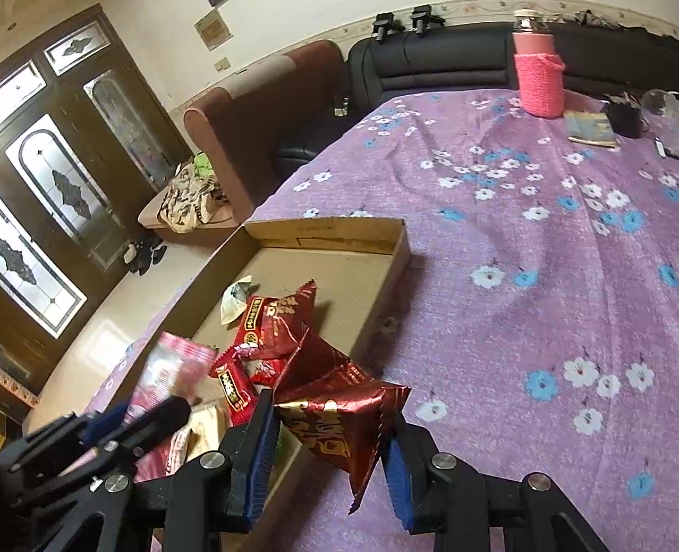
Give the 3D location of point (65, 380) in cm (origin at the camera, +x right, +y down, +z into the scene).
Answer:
(-231.2, 80.8, 192.6)

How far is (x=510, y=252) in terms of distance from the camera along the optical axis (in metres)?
0.256

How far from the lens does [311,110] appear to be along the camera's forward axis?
1.527 meters

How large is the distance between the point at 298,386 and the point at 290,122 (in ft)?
5.157

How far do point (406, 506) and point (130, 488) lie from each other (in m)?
0.069

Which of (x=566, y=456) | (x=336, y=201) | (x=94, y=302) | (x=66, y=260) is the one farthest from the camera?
(x=94, y=302)

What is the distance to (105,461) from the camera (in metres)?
0.093

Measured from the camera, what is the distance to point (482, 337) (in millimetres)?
214

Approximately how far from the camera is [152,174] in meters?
2.756

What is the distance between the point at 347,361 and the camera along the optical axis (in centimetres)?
11.9

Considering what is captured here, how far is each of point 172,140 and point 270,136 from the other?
217.0 centimetres

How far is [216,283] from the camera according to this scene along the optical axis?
35.1 cm

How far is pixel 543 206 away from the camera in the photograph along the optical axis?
0.278 meters

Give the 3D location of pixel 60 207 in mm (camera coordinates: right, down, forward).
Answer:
(-2398, -687, 2027)

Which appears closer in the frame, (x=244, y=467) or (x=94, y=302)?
(x=244, y=467)

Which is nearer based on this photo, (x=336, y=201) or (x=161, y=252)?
(x=336, y=201)

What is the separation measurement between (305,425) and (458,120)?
53.9 cm

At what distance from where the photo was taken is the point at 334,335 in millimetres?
260

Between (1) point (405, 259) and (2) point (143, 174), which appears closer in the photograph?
(1) point (405, 259)

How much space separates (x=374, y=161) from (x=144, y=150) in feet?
10.230

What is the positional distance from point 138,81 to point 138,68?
16.1 cm

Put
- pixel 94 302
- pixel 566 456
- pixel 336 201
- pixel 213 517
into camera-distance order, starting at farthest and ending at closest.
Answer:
1. pixel 94 302
2. pixel 336 201
3. pixel 566 456
4. pixel 213 517

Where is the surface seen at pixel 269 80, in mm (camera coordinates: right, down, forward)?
(-308, -916, 1293)
